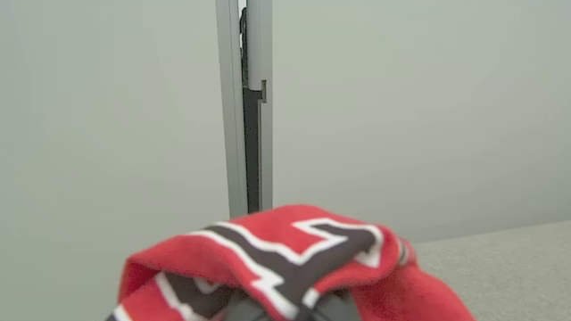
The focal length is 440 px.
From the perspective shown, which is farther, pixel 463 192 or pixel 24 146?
pixel 463 192

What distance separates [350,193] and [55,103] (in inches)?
18.45

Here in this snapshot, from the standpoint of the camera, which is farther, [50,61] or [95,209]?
[95,209]

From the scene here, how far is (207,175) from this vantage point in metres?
0.676

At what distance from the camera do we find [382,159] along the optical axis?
29.89 inches

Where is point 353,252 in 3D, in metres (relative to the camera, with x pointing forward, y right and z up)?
(0.082, 0.013, -0.018)

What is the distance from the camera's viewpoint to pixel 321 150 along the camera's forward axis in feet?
2.364

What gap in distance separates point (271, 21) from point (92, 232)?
40.3 cm

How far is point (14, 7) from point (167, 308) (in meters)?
0.583

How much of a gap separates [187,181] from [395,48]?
1.262 ft

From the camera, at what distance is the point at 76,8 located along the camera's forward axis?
22.10 inches

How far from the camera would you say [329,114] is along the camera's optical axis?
706 mm

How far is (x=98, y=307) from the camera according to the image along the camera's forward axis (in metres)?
0.681

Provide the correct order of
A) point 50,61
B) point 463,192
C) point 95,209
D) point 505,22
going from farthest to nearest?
point 463,192
point 505,22
point 95,209
point 50,61

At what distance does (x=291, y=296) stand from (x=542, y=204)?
1.008 meters

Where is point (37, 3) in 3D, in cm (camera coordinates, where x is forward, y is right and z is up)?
(54.7, -29.8, 18.8)

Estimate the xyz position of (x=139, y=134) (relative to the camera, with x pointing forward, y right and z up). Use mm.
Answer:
(627, -205, 36)

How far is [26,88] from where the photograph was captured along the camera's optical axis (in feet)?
1.864

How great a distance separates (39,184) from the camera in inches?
23.77

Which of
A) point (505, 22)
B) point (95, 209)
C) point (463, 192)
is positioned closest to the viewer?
point (95, 209)

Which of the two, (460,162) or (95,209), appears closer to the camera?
(95,209)

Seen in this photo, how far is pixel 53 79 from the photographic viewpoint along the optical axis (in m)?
0.575

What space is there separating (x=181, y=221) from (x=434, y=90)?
0.470 meters
